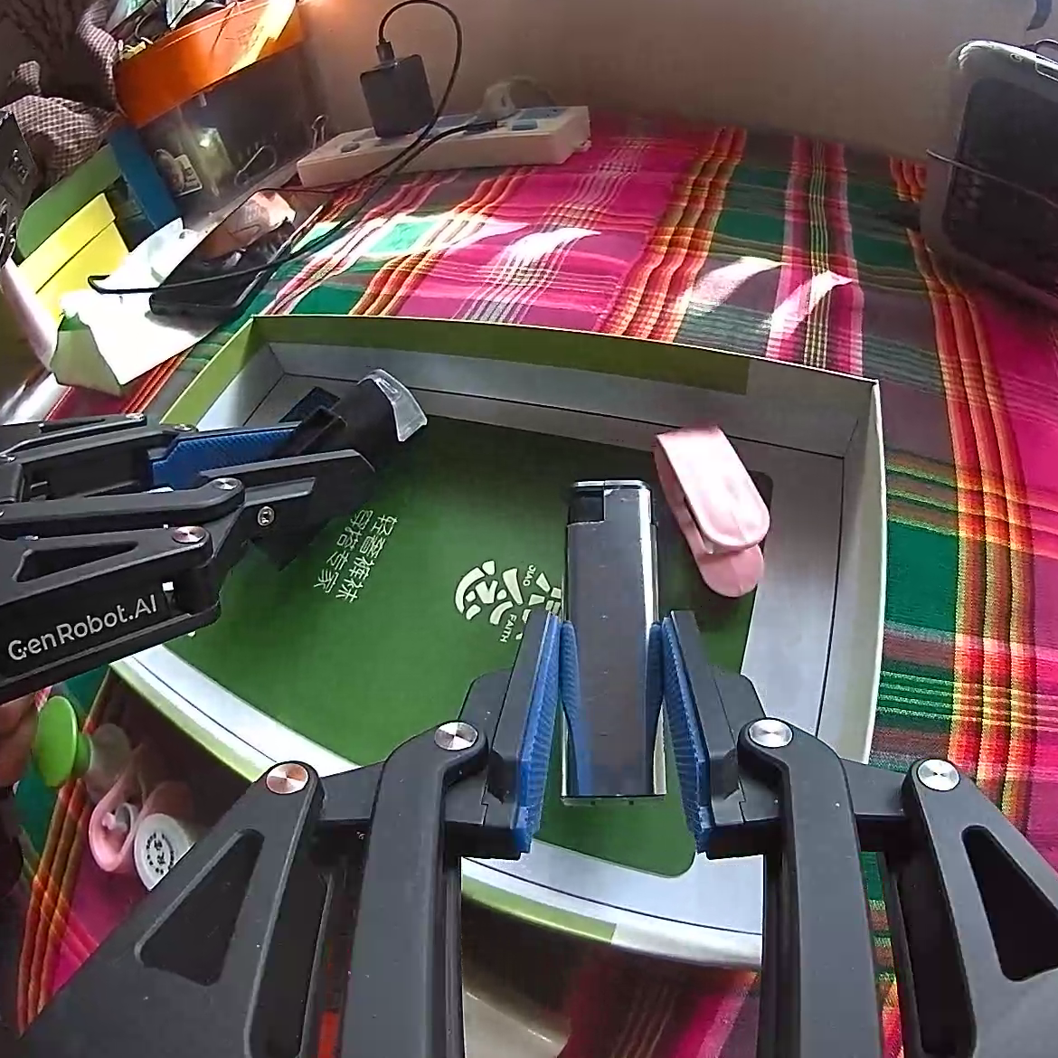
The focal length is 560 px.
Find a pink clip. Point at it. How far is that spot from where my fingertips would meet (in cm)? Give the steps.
Where the fingertips would meet: at (608, 642), depth ≈ 12.9 cm
Pink clip: at (712, 507), depth ≈ 13.6 cm
Ahead = object depth - fingertip depth = 13.6 - 12.9 = 0.7 cm
Right of the fingertips ≈ 2.6 cm
Down from the fingertips ≈ -3.2 cm
Straight-line distance = √(ahead² + right² + down²) = √(0.7² + 2.6² + (-3.2)²) = 4.2 cm
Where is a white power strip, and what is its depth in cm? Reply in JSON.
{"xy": [445, 146], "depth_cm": 34.7}
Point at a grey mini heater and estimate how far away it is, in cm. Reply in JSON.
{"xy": [1033, 173], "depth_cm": 17.3}
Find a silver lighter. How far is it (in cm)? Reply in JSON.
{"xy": [609, 607], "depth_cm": 12.3}
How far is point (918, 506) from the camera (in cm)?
16.1
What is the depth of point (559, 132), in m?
0.330
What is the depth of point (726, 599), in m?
0.147
